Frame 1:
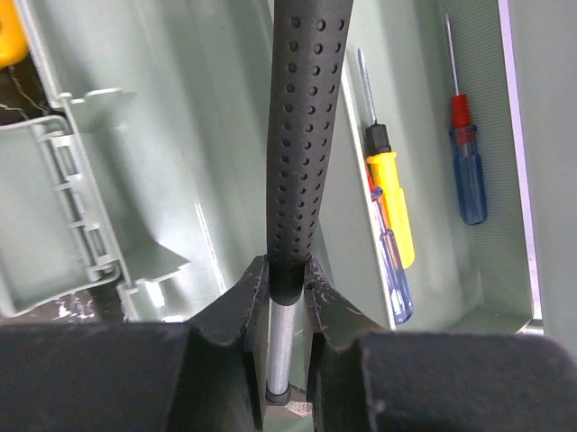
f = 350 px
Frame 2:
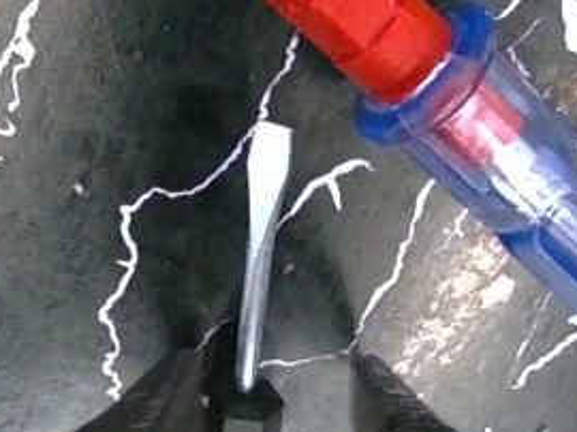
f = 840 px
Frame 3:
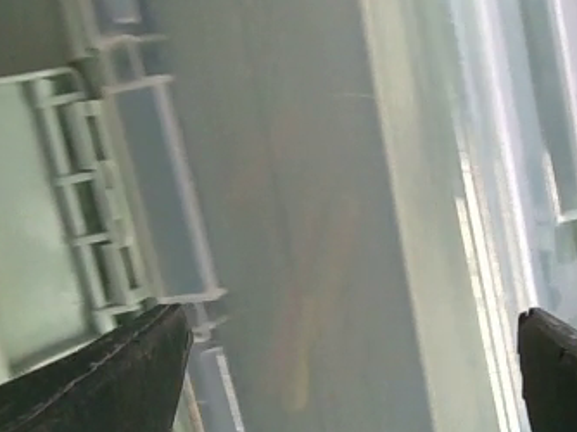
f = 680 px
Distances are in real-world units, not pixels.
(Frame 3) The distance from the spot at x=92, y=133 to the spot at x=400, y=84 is 10 centimetres.
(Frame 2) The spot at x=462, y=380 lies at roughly 16 centimetres from the camera.
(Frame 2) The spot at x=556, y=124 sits 12 centimetres from the camera.
